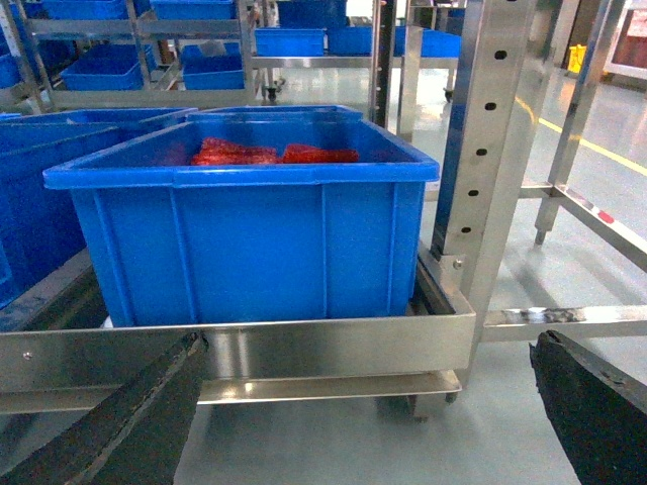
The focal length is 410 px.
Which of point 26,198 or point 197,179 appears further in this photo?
point 26,198

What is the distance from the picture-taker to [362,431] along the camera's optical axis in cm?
69.7

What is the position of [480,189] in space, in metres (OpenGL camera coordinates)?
(0.178, 0.074, -0.477)

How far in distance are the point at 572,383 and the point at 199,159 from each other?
740 millimetres

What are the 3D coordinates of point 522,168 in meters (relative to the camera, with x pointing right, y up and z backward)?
(0.242, 0.106, -0.509)

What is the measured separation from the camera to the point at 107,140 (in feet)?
2.37

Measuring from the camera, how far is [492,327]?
2.157ft

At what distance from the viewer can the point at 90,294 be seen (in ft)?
1.64

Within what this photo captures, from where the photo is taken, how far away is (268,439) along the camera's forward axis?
686mm

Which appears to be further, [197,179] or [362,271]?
[362,271]

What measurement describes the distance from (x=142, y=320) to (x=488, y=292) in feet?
1.56

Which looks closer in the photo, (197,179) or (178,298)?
(197,179)

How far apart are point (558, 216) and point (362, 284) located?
1295mm

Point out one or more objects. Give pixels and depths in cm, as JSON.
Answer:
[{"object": "perforated steel post", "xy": [485, 132], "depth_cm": 44.1}]

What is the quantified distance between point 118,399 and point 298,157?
2.211 ft

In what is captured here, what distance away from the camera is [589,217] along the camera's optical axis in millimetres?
1034

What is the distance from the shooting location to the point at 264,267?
395mm

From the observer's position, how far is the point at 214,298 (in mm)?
408
